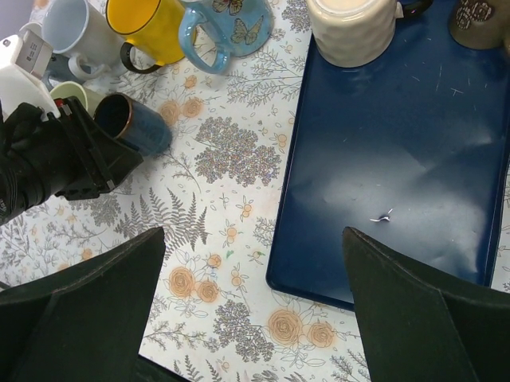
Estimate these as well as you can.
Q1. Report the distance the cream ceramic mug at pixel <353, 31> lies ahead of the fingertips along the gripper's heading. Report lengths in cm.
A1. 22.9 centimeters

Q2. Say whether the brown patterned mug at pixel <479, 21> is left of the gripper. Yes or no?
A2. no

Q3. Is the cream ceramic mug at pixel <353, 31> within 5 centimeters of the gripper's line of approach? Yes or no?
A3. no

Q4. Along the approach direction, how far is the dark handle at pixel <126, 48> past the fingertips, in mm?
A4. 308 millimeters

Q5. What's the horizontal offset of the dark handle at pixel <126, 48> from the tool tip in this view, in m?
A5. left by 0.161 meters

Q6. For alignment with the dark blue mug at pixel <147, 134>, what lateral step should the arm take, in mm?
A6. left by 132 millimeters

